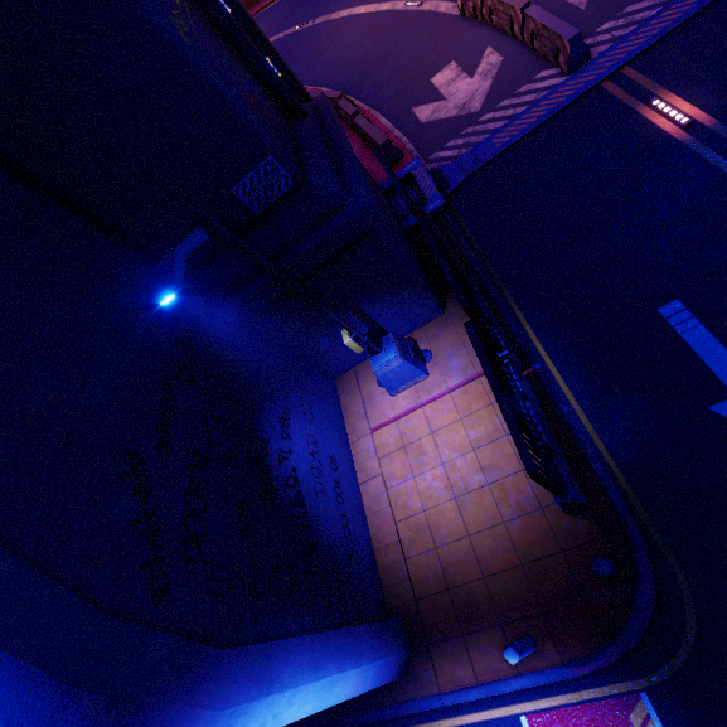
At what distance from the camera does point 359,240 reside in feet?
24.2

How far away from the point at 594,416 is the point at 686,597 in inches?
111

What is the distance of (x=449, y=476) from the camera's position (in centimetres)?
808

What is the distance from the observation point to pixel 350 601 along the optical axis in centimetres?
707

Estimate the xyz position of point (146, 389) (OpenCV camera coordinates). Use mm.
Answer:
(-3051, 364, 5714)

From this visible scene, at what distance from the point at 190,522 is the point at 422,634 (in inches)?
187

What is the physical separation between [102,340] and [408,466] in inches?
238

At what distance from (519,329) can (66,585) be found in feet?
26.6

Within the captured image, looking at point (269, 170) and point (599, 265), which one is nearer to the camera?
point (269, 170)

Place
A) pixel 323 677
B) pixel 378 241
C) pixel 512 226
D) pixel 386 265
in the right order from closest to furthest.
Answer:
1. pixel 323 677
2. pixel 378 241
3. pixel 386 265
4. pixel 512 226

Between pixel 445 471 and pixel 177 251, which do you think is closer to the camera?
pixel 177 251

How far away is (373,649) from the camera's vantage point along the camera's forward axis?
21.2 ft

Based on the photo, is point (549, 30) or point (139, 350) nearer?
point (139, 350)

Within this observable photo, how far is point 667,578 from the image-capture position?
19.4 feet

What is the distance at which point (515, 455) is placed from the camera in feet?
24.7

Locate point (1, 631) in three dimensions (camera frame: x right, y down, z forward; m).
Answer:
(-2.77, 2.05, 3.16)

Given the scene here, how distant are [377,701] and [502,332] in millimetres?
7203

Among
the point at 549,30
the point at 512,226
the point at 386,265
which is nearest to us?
the point at 386,265

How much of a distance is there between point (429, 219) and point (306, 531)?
7.69 metres

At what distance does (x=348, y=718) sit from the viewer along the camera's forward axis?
7.46 meters

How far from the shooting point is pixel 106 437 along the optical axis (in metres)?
4.90

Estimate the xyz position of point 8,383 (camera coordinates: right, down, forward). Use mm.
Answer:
(-3765, 207, 4310)

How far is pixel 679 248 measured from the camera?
745cm
